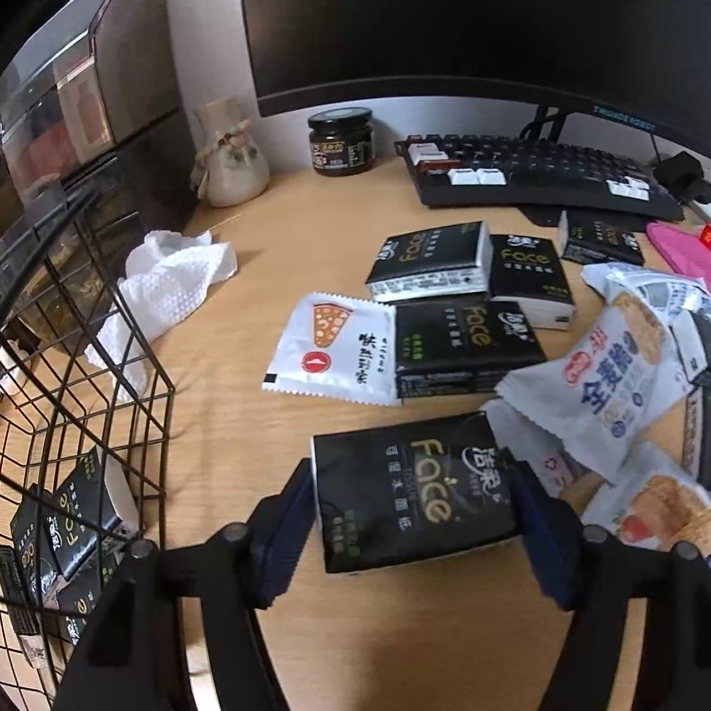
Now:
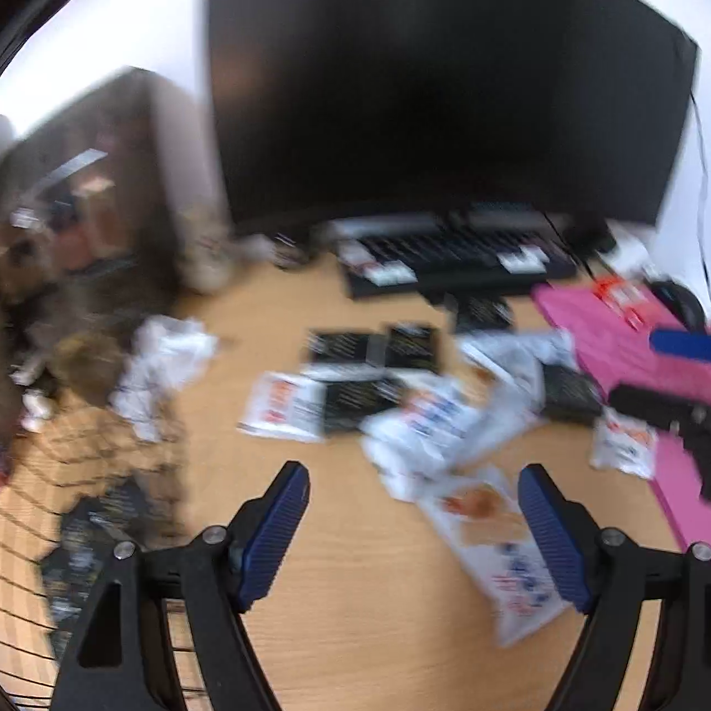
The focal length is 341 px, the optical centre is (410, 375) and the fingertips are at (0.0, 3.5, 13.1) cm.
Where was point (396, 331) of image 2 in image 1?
[503, 239]
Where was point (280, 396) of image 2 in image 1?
[328, 328]
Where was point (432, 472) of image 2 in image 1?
[605, 461]
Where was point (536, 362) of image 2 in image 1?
[687, 308]
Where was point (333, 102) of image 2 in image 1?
out of view
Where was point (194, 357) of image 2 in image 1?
[200, 277]
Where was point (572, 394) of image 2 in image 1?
out of view
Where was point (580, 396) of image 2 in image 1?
out of view
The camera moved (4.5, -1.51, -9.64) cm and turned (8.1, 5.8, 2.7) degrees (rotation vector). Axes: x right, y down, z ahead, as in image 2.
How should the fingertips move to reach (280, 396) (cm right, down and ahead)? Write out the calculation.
Match in image 1: (328, 328)
Lens distortion: too large to triangulate
Estimated depth ≈ 25.9 cm
Right of the camera ≈ -10.5 cm
Down from the camera ≈ 1.7 cm
Offset = (right, down, depth) - fingertips = (-10.5, 1.7, 25.9) - (0.0, 3.5, 13.1) = (-10.5, -1.8, 12.8) cm
Is that point where the fingertips would close? no
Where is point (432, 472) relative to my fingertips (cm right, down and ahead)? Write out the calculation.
Match in image 1: (605, 461)
Lens distortion: too large to triangulate
Estimated depth ≈ 20.0 cm
Right of the camera = (x - centre x) · depth / focal length = (432 - 410) · 20.0 / 341 = 1.3 cm
Down from the camera = (y - centre y) · depth / focal length = (472 - 375) · 20.0 / 341 = 5.7 cm
Offset = (right, down, depth) - fingertips = (1.3, 5.7, 20.0) - (0.0, 3.5, 13.1) = (1.3, 2.2, 6.9) cm
Is that point where the fingertips would close? no
